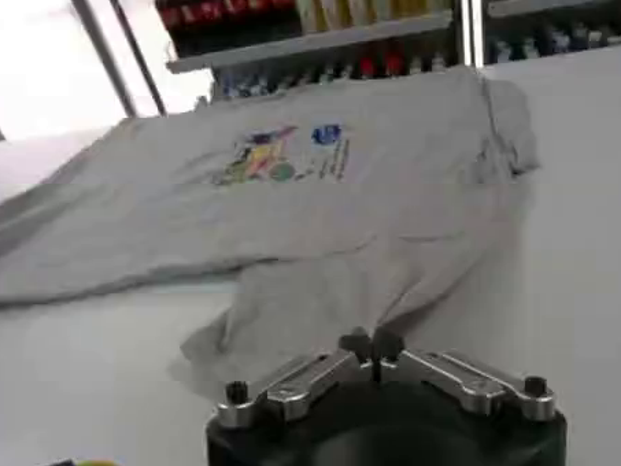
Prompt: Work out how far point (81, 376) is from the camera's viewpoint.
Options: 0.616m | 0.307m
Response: 0.307m

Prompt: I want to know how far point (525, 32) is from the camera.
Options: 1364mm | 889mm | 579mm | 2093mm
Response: 1364mm

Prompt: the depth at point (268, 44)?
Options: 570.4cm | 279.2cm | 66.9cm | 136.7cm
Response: 136.7cm

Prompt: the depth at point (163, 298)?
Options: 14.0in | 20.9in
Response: 14.0in

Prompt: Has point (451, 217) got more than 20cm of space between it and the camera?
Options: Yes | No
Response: Yes

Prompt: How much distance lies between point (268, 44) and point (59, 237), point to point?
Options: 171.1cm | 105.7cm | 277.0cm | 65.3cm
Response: 105.7cm

